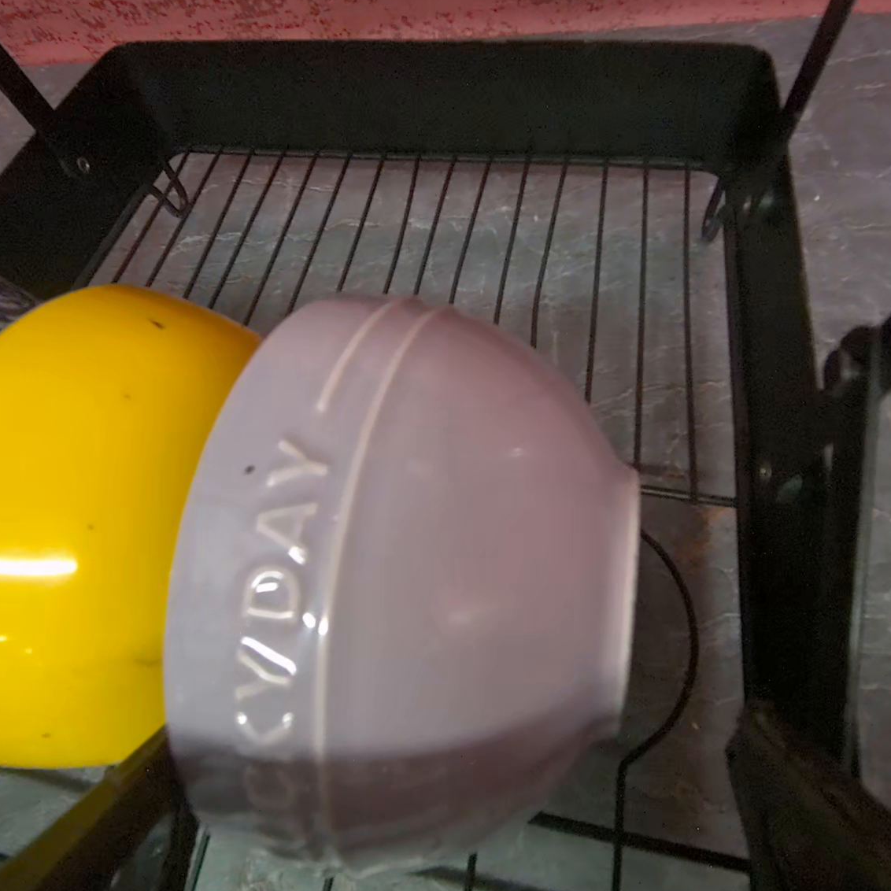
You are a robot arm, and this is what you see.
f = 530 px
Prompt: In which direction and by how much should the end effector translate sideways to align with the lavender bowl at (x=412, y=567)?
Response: left 0.6 centimetres

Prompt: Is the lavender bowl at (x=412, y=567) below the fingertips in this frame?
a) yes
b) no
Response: b

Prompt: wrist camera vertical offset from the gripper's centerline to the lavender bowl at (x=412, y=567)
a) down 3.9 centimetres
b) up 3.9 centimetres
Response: b

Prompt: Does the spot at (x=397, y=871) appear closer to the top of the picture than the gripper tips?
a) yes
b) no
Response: b

